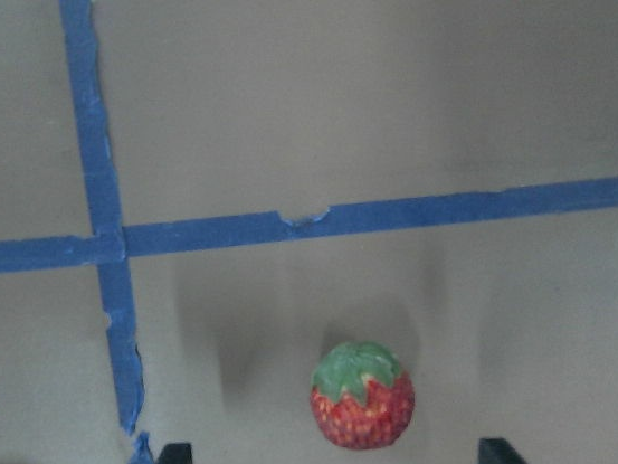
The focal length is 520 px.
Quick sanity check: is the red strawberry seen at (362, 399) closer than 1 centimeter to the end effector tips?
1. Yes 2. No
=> 2.
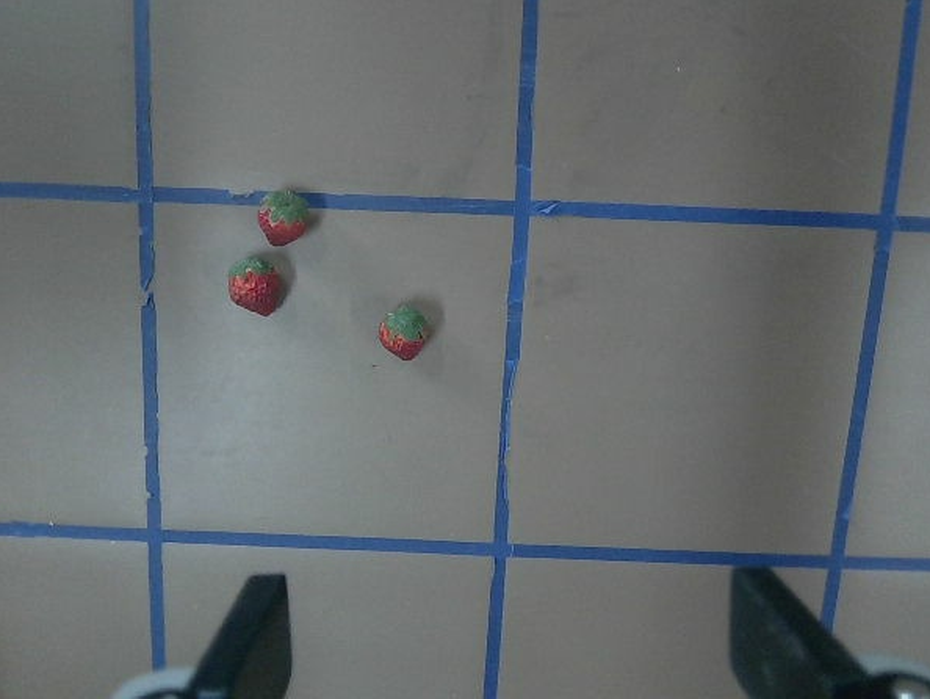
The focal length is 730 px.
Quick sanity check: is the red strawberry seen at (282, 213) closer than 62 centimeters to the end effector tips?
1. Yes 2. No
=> 1.
